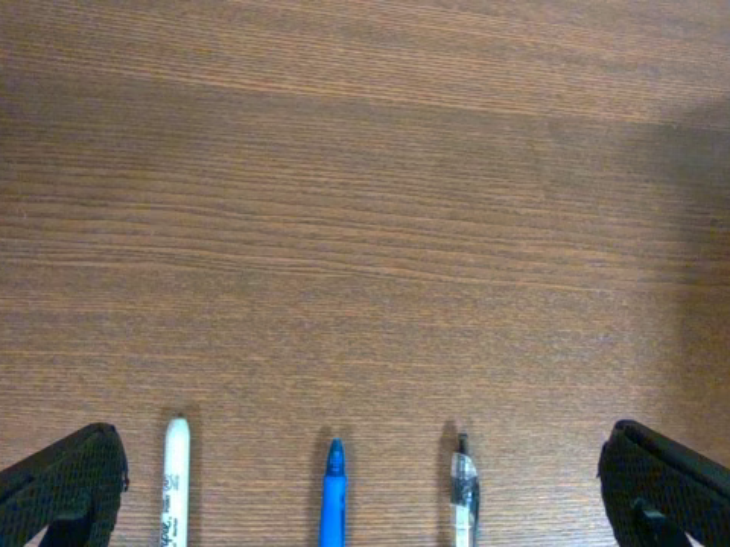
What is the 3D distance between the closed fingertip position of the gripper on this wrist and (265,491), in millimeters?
166

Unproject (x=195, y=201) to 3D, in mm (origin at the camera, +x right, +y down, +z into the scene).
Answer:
(-90, -38, 264)

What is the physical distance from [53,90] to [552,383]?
1.027 feet

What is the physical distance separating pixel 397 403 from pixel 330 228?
98 mm

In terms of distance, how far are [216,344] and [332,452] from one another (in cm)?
7.8

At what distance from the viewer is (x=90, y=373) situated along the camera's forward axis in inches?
9.50

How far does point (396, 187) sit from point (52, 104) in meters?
0.192

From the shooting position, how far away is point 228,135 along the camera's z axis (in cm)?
27.3

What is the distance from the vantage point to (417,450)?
247 millimetres

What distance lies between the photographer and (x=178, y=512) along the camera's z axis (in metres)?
0.227

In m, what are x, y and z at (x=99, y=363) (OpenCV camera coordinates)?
(-0.130, 0.044, 0.243)

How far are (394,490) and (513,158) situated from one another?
0.633 feet

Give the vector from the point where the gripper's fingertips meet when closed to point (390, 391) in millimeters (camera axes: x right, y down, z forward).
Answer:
(13, 26, 157)

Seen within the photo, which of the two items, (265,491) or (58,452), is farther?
(265,491)

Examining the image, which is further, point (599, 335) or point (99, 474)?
point (599, 335)

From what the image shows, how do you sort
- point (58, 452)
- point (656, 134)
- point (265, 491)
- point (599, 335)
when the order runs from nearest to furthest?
point (58, 452) < point (265, 491) < point (599, 335) < point (656, 134)

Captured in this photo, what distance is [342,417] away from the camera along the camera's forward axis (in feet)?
0.812

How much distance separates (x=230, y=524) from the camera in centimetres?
23.3

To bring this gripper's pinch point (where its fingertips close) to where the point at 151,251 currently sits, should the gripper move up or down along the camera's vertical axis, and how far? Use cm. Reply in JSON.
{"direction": "up", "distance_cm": 4.5}

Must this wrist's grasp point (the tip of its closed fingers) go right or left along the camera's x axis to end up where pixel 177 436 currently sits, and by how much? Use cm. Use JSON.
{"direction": "left", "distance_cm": 8.9}

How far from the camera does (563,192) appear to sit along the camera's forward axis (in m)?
0.285

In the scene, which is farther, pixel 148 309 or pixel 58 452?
pixel 148 309

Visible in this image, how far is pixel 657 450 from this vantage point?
0.079 metres

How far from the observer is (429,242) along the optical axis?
0.271m

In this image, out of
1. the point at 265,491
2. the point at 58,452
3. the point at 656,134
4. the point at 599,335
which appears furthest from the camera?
the point at 656,134

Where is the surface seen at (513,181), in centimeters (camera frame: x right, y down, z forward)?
(8.5, -5.3, 28.3)

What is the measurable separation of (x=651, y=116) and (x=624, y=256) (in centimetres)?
9.4
